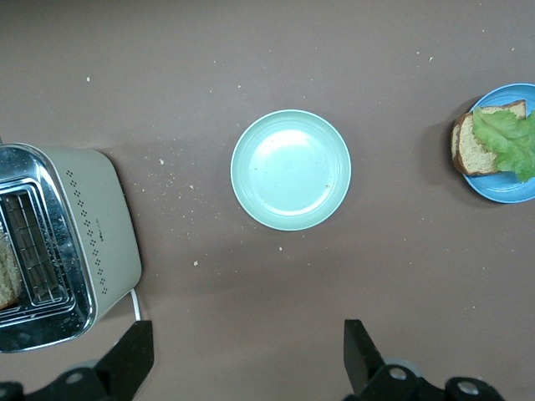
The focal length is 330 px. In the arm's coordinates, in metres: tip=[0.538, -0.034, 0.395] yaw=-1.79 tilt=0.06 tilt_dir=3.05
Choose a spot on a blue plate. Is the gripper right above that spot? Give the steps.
Blue plate: at (290, 164)
Spot straight below the gripper: (262, 206)
Gap right in the image ≈ 0.049 m
Gap up in the image ≈ 0.069 m
Image right, in the arm's axes = (cos(yaw), sin(yaw)) = (cos(-1.79), sin(-1.79)) = (-0.217, -0.976)
Image up, in the arm's axes = (-sin(yaw), cos(yaw)) = (0.976, -0.217)
Move = gap right × image right + gap up × image up = 0.049 × (-0.217, -0.976) + 0.069 × (0.976, -0.217) = (0.057, -0.063) m
Target = tip + move = (0.538, -0.034) + (0.057, -0.063) = (0.595, -0.097) m
Distance to move = √(0.057² + (-0.063)²) = 0.085 m
Lined up (within 0.02 m)? 0.085 ≥ 0.02, so no
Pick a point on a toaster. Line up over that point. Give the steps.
Toaster: at (69, 236)
Spot straight below the gripper: (262, 206)
Gap right in the image ≈ -0.226 m
Gap up in the image ≈ -0.004 m
Image right, in the arm's axes = (cos(yaw), sin(yaw)) = (cos(-1.79), sin(-1.79)) = (-0.217, -0.976)
Image up, in the arm's axes = (-sin(yaw), cos(yaw)) = (0.976, -0.217)
Move = gap right × image right + gap up × image up = -0.226 × (-0.217, -0.976) + (-0.004) × (0.976, -0.217) = (0.045, 0.221) m
Target = tip + move = (0.538, -0.034) + (0.045, 0.221) = (0.583, 0.187) m
Distance to move = √(0.045² + 0.221²) = 0.226 m
Lined up before moving (within 0.02 m)? 0.226 ≥ 0.02, so no
